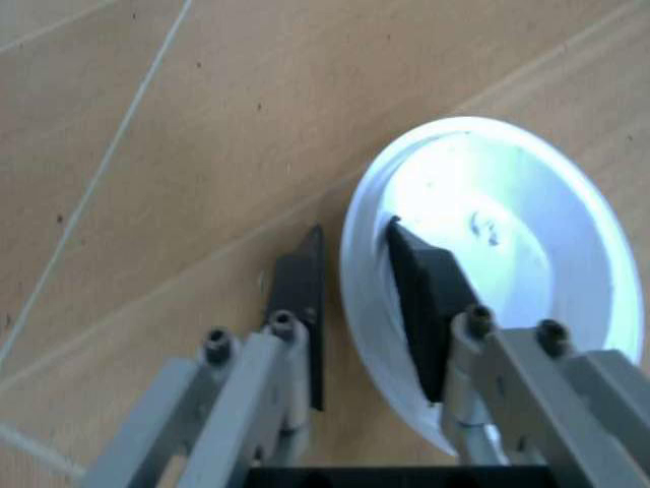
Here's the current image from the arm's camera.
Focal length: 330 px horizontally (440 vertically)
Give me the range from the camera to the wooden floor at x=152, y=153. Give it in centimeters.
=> 17.1 cm
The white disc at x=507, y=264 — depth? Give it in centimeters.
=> 13.9 cm
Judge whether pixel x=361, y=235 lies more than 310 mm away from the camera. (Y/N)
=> N
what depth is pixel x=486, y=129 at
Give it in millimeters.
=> 140 mm
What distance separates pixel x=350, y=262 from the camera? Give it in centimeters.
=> 13.1 cm
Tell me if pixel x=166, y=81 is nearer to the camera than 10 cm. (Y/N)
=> N
